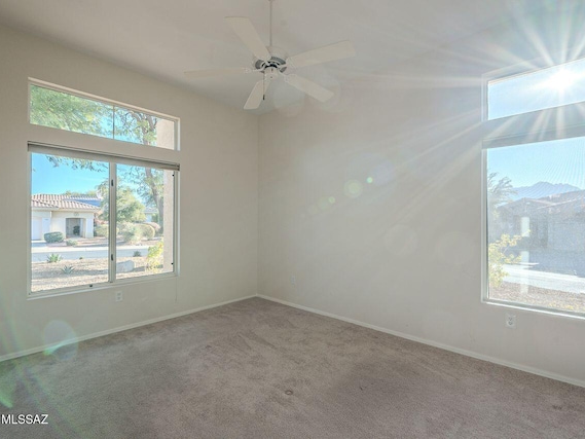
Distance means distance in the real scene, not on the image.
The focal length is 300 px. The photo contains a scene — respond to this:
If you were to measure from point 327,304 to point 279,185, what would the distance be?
1.94 metres

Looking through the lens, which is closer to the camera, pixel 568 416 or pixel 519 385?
pixel 568 416

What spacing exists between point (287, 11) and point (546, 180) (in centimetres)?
264

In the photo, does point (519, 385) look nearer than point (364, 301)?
Yes

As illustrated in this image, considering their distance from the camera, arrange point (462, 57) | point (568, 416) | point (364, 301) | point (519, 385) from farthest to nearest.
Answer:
point (364, 301) → point (462, 57) → point (519, 385) → point (568, 416)

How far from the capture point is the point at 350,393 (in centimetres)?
226

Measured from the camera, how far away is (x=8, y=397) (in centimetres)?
214

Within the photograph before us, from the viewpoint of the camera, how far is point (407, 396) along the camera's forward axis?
2230 millimetres

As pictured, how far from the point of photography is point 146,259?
3.78 metres

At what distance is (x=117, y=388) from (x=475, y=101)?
13.1 feet

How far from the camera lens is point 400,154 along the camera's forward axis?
11.0 feet

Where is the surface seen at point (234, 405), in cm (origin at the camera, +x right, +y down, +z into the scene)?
(-41, 131, 210)

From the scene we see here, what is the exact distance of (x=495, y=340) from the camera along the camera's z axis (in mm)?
2757

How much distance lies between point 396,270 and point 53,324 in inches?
144

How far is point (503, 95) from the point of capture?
279 centimetres

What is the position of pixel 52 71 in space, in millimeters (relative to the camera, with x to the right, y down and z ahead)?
(-2406, -1486, 2954)

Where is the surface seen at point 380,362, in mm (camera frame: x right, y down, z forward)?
(809, 1312, 2741)

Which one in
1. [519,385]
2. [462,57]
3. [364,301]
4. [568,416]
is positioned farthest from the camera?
[364,301]

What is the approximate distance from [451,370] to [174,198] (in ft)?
12.0

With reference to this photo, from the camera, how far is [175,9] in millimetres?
2517

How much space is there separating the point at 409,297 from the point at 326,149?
7.02ft

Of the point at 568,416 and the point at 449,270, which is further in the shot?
the point at 449,270

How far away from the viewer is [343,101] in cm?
386
